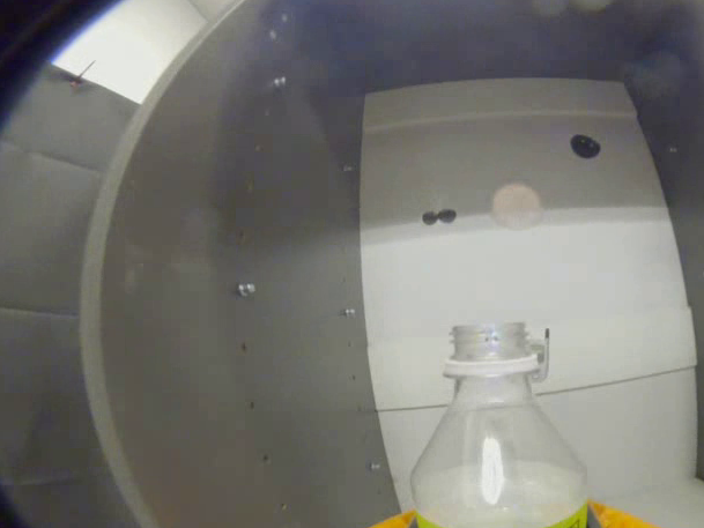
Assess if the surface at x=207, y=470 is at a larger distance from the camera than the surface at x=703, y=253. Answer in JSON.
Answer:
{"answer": false}
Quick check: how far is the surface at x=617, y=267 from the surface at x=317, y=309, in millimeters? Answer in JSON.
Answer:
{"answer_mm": 314}
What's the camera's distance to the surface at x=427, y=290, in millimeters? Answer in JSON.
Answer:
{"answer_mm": 385}
